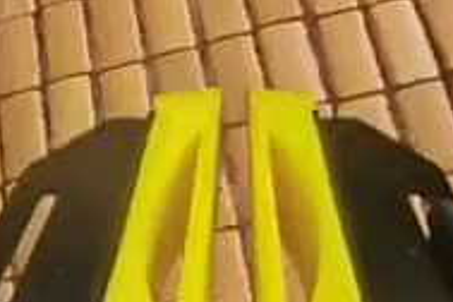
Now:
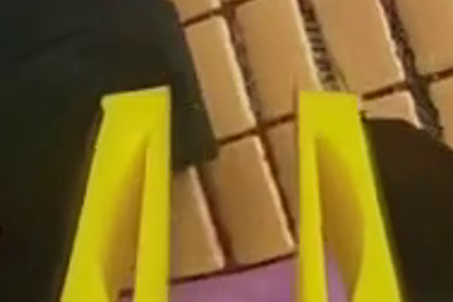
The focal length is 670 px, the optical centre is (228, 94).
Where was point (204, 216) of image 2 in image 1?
out of view
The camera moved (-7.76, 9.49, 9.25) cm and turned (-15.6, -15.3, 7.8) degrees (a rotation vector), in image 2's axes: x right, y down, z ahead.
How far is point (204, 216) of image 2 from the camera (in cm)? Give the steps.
Match in image 1: out of view, so can't triangulate
Depth by eye ≈ 20.2 cm
